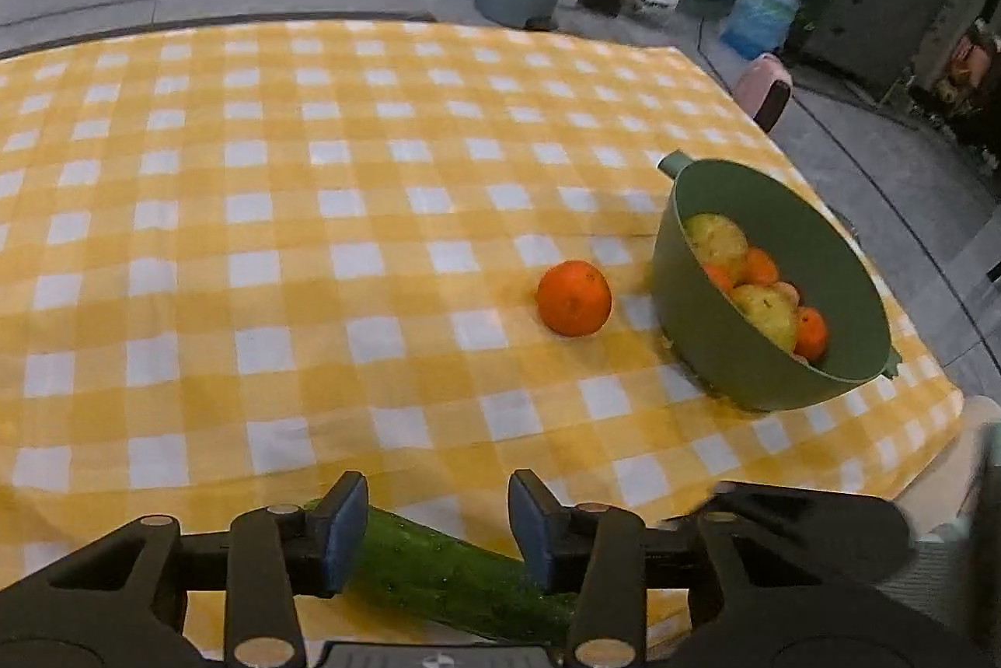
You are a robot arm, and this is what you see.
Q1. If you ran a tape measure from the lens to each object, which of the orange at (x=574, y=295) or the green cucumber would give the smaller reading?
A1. The green cucumber

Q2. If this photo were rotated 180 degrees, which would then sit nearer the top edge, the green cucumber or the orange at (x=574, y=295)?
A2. The green cucumber

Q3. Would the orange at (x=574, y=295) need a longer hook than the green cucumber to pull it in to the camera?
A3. Yes

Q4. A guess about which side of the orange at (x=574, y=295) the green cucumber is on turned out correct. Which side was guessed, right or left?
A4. Left

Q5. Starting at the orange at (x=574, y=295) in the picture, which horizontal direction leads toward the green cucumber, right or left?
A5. Left

